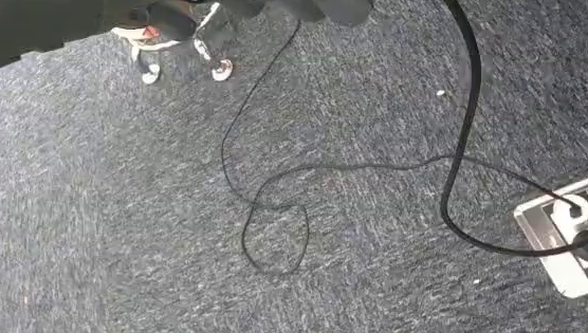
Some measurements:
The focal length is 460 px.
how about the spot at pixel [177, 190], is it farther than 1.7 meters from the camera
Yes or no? no
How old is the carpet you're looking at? I can't tell from a photo.
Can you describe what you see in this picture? Black cables run across a speckled grey carpet to a light-coloured panel with plugs at the right edge, with a dark object and some white-and-red items near the top left.
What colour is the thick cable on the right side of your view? Black.
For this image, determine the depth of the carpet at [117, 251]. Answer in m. 0.930 meters
